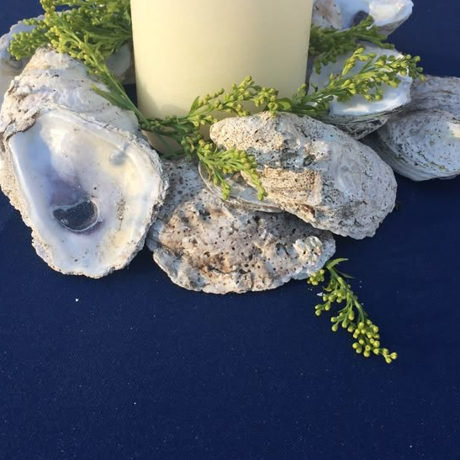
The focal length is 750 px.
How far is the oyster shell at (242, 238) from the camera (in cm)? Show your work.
Endpoints: (164, 165), (335, 252)
Real size ≈ 7.4 cm
Size in pixels = √((335 - 164)² + (252 - 165)²) = 192 px
Depth = focal length × real size / size in pixels = 750 × 7.4 / 192 = 28.9 cm
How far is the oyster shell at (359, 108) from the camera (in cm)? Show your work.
Endpoints: (324, 120), (412, 83)
Real size ≈ 4.0 cm
Size in pixels = √((412 - 324)² + (120 - 83)²) = 95 px
Depth = focal length × real size / size in pixels = 750 × 4.0 / 95 = 31.6 cm
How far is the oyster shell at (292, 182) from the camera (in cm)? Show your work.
Endpoints: (215, 123), (392, 211)
Real size ≈ 7.4 cm
Size in pixels = √((392 - 215)² + (211 - 123)²) = 198 px
Depth = focal length × real size / size in pixels = 750 × 7.4 / 198 = 28.0 cm
